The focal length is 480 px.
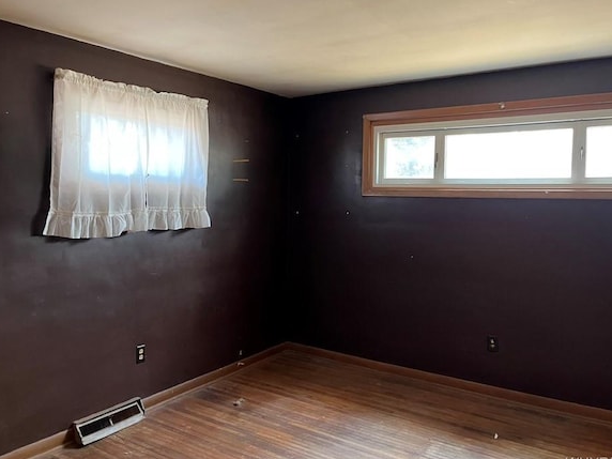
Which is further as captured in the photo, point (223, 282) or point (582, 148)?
point (223, 282)

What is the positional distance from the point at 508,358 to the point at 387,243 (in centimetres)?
122

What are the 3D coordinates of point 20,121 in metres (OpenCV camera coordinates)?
(-1.49, -0.57, 2.46)

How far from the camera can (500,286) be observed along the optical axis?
139 inches

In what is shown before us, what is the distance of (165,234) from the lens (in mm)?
3316

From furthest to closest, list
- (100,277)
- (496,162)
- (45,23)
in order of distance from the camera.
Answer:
(496,162) → (100,277) → (45,23)

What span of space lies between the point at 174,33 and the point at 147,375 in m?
2.19

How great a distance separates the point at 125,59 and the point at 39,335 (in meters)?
1.73

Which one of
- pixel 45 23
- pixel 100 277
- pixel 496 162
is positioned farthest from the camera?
pixel 496 162

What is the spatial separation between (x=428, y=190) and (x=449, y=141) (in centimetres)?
41

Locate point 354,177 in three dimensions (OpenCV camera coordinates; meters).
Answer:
(0.41, -0.45, 4.10)

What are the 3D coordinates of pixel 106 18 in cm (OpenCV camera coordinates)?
(-100, -105, 235)

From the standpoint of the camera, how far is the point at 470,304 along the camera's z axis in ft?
11.9

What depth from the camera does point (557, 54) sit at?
2.98 m

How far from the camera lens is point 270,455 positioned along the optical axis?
2.69 m

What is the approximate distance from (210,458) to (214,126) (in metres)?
2.30

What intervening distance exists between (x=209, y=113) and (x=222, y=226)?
87 cm

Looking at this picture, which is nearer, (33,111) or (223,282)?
(33,111)

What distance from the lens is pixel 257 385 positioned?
367cm

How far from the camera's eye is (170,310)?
11.1ft

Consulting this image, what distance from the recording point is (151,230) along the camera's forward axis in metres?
3.20

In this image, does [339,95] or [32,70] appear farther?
[339,95]

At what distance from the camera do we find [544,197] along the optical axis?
333cm
